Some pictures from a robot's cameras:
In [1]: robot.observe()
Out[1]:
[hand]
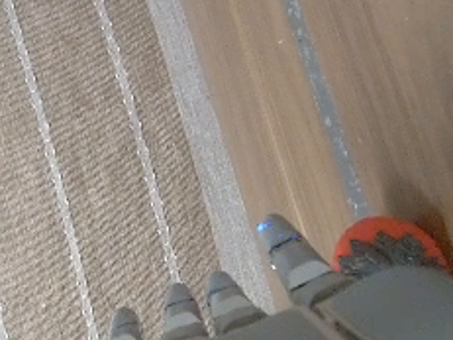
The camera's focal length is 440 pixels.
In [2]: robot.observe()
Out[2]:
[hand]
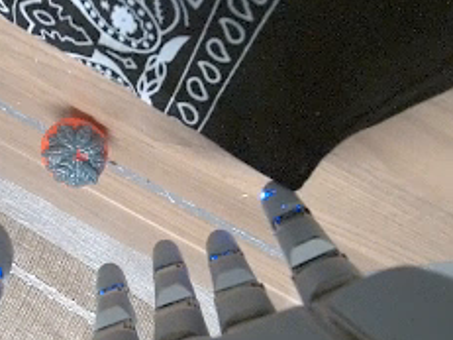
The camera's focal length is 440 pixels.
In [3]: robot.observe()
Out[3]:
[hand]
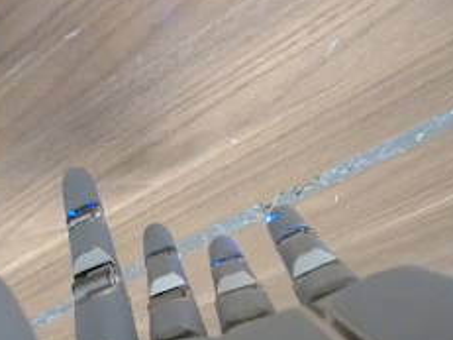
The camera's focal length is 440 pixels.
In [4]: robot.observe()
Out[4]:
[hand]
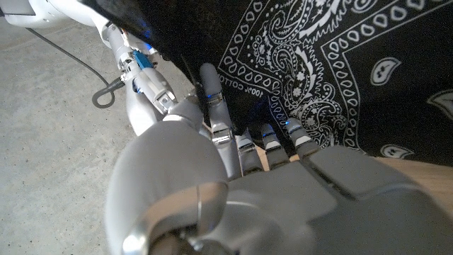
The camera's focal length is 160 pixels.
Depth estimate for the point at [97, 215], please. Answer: Depth: 591 millimeters.
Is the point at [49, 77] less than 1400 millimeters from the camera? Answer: yes
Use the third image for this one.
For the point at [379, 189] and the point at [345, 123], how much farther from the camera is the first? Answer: Looks like 67 millimeters.
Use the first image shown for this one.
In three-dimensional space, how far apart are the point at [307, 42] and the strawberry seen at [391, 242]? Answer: Close to 121 millimeters.
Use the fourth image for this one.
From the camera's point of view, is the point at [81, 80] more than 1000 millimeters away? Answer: no
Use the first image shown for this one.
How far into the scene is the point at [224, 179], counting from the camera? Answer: Depth: 511 millimeters.
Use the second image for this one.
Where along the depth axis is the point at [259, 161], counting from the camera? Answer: Maybe 194 millimeters.
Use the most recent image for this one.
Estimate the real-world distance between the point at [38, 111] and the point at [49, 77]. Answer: Somewhere around 142 millimeters.
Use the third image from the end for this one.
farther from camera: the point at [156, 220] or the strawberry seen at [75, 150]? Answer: The more distant is the point at [156, 220].
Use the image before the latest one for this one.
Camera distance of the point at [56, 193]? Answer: 255 millimeters, roughly.
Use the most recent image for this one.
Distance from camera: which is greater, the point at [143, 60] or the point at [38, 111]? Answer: The point at [38, 111] is more distant.
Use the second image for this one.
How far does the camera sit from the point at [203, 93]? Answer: Depth: 180 millimeters.
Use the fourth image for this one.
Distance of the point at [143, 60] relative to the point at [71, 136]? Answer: Looks like 647 millimeters.
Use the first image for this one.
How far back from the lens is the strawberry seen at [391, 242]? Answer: I'd say 195 millimeters.
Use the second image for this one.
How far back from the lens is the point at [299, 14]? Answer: Somewhere near 144 millimeters.
